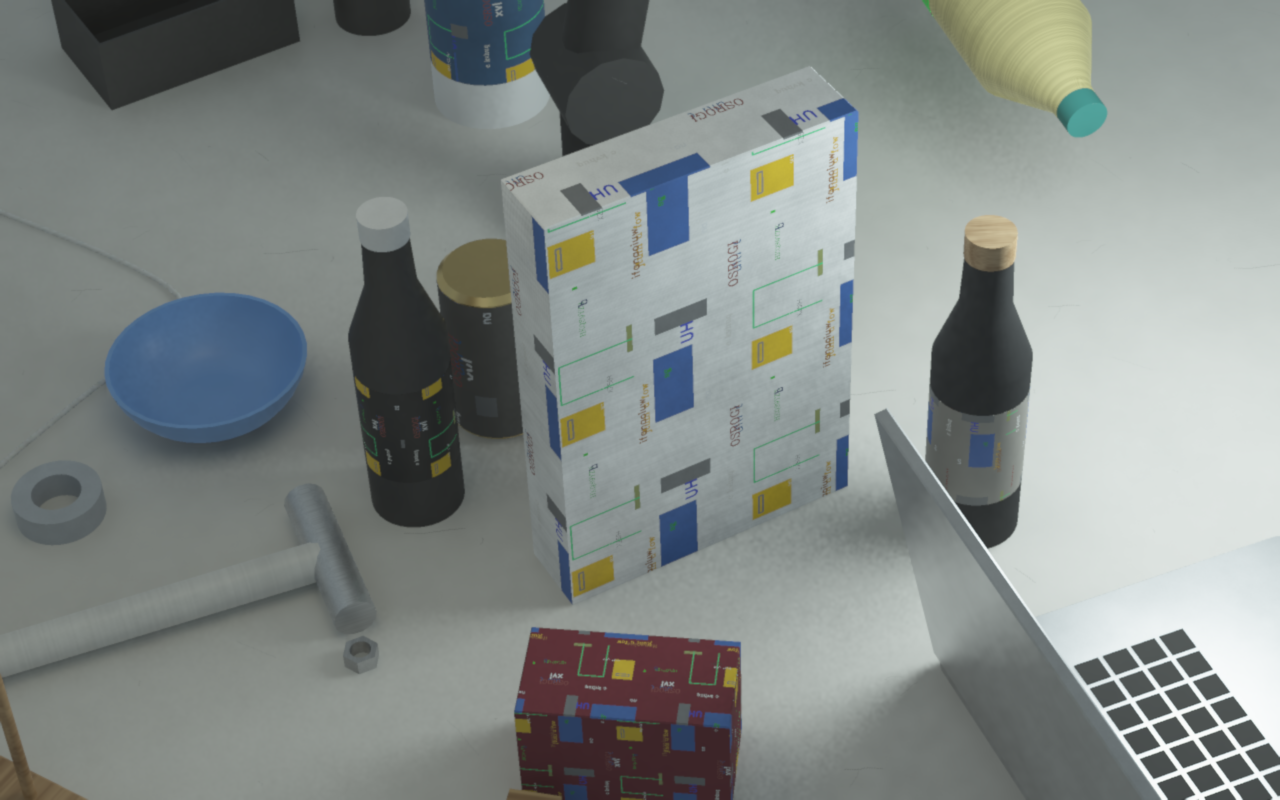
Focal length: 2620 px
Input: Along the viewing direction, how far away is the can at <481, 338>? Don't use digits.
Output: five feet
Input: Along the viewing direction, how far away is the box at <684, 328>? Don't use digits.
Output: five feet
Input: Along the viewing direction, how far away is the bottle at <982, 386>? Don't use digits.
Output: five feet
Input: Along the viewing direction, how far away is the point at <863, 208>? Don't use digits.
Output: six feet
Input: Along the viewing direction, how far away is the point at <815, 491>? Don't use digits.
Output: five feet
